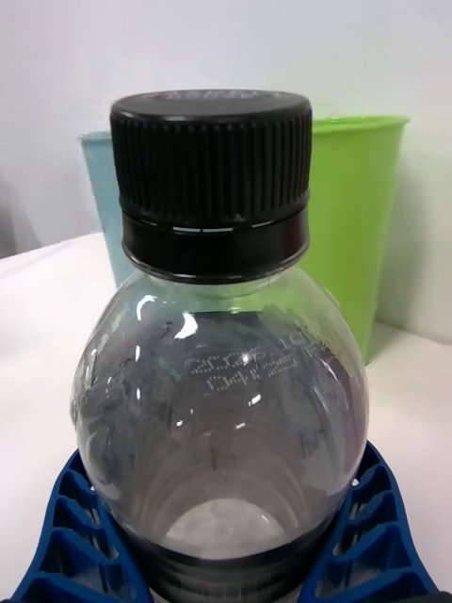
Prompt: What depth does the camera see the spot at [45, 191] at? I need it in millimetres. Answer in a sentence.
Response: From where the picture was taken, the spot at [45, 191] is about 1031 mm away.

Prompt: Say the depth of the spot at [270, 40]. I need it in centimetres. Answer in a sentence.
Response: The spot at [270, 40] lies at roughly 39.7 cm from the camera.

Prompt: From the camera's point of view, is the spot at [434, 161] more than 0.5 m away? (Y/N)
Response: N

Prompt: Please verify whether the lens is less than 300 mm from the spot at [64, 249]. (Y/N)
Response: N

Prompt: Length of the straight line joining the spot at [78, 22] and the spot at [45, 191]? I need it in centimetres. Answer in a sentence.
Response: The spot at [45, 191] lies at a distance from the spot at [78, 22] of about 50.6 cm.

